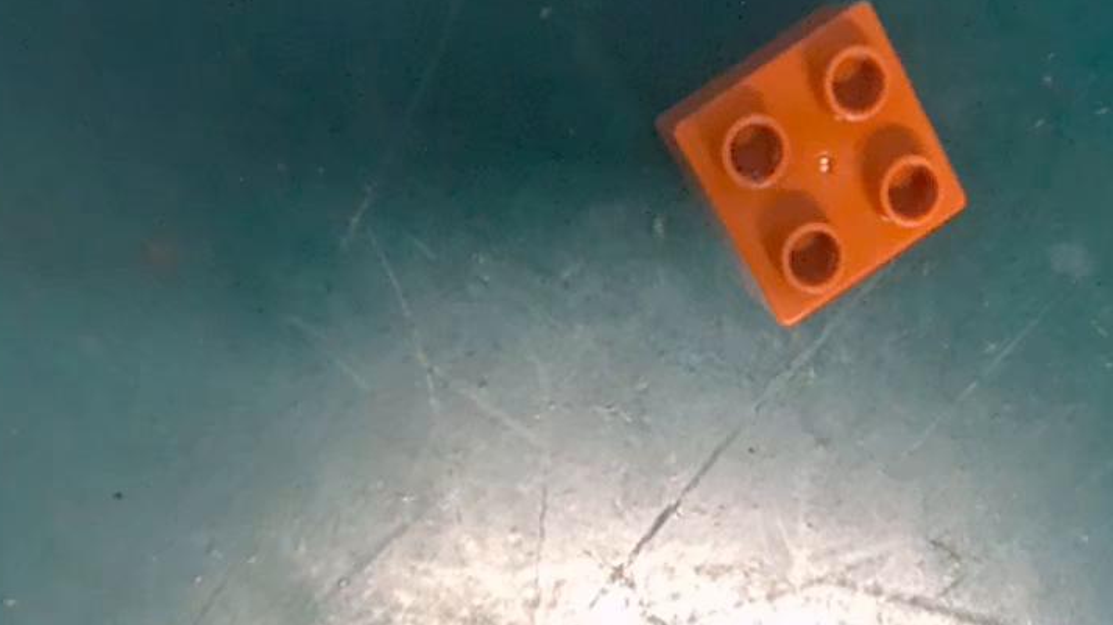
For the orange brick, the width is 1.2 inches.
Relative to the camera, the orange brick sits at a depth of 5.6 inches.
